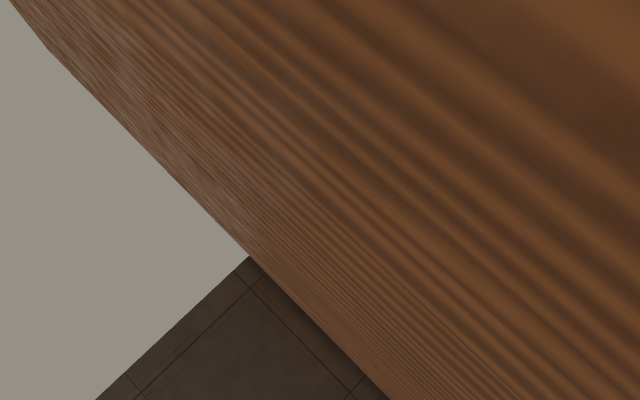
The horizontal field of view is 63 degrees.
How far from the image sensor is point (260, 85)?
37.6 centimetres

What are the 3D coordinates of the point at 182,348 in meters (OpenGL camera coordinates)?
(-0.363, -0.392, -1.381)

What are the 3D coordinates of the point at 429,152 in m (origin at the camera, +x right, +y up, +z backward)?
(0.054, 0.023, -0.257)

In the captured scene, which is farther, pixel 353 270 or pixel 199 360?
pixel 199 360

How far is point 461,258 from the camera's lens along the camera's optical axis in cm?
32.3

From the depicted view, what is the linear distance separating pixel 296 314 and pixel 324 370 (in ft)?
0.533

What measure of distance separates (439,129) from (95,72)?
1.052 m

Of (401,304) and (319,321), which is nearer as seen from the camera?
(401,304)

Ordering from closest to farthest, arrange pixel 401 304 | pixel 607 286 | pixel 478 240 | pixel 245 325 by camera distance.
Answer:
pixel 607 286, pixel 478 240, pixel 401 304, pixel 245 325

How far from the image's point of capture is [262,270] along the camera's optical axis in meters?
1.453

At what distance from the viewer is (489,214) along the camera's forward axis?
256 millimetres

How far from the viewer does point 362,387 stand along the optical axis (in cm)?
135.5

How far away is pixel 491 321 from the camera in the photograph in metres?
0.362

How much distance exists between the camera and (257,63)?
0.349 m

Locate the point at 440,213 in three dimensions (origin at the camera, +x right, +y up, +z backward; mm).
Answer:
(69, -8, -299)

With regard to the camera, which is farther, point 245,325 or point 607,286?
point 245,325

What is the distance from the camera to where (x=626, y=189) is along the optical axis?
17.4cm

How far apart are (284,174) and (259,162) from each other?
0.055 meters

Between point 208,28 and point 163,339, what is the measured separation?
3.861 ft

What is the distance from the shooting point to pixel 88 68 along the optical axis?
1160mm

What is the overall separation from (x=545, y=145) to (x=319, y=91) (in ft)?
0.487

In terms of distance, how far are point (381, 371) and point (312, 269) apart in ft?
1.252

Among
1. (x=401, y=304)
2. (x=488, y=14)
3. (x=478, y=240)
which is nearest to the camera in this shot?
(x=488, y=14)
